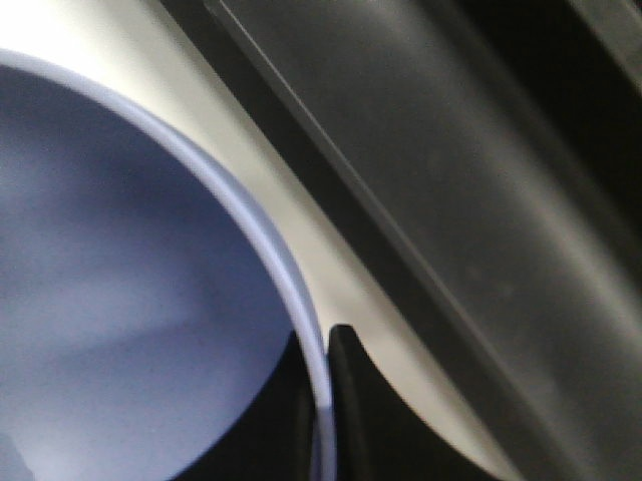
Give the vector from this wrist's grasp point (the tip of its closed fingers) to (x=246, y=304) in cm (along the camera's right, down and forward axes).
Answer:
(-2.3, -1.1, 2.3)

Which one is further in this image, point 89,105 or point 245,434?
point 89,105

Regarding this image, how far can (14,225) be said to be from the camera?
0.453 feet

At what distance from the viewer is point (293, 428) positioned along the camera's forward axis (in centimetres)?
7.4

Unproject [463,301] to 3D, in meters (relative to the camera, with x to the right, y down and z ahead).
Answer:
(0.061, 0.031, 0.216)

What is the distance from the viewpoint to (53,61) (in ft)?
1.00

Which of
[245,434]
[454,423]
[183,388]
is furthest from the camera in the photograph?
[454,423]

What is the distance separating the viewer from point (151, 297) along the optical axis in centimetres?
14.7

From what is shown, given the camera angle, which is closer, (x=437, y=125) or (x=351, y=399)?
(x=351, y=399)

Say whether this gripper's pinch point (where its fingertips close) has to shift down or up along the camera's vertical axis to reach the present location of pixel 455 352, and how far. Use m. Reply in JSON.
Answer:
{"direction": "down", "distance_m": 0.020}

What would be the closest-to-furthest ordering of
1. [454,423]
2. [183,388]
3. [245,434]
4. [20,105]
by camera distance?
[245,434] < [20,105] < [183,388] < [454,423]

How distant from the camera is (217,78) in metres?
0.28

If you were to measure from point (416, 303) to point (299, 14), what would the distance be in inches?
5.25

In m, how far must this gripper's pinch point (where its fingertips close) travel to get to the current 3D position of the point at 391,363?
0.18

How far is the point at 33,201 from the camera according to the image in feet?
0.45

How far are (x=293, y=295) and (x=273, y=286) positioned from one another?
35mm

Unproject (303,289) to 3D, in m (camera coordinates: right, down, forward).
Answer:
(-0.005, 0.012, 0.102)

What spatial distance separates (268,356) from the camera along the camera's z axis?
5.49 inches

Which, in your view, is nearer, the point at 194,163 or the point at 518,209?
the point at 194,163

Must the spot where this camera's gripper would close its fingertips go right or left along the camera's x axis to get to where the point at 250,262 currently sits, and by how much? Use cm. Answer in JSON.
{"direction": "left", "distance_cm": 2.1}

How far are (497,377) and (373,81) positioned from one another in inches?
5.33

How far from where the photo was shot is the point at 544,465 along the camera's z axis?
0.667ft

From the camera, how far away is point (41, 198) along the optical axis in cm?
13.5

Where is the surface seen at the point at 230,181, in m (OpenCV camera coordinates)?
(-0.023, -0.012, 0.121)

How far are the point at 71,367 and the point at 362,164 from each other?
13.3 cm

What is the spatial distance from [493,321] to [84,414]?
16.0 cm

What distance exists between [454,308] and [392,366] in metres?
0.09
